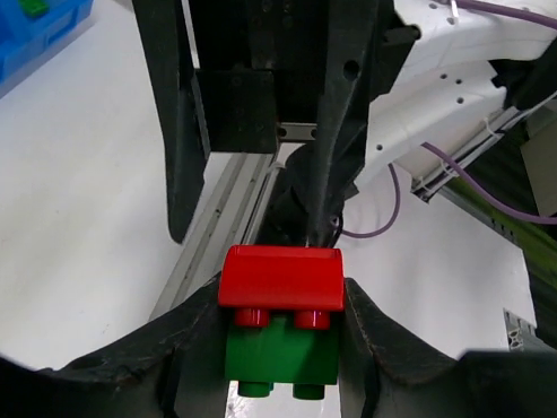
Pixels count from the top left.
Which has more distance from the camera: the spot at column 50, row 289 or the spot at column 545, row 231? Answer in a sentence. Measured from the camera, the farther of the spot at column 545, row 231 and the spot at column 50, row 289 is the spot at column 545, row 231.
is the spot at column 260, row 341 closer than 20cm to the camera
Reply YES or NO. YES
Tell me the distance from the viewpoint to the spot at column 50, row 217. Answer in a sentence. The depth of the spot at column 50, row 217 is 48cm.
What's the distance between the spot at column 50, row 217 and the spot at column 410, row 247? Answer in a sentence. The distance from the spot at column 50, row 217 to the spot at column 410, row 247 is 55cm.
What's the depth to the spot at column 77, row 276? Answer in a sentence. The camera is separated from the spot at column 77, row 276 by 45cm.
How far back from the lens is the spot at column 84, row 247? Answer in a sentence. The depth of the spot at column 84, row 247 is 47cm.
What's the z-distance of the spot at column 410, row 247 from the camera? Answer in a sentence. From the lens, the spot at column 410, row 247 is about 76cm away.
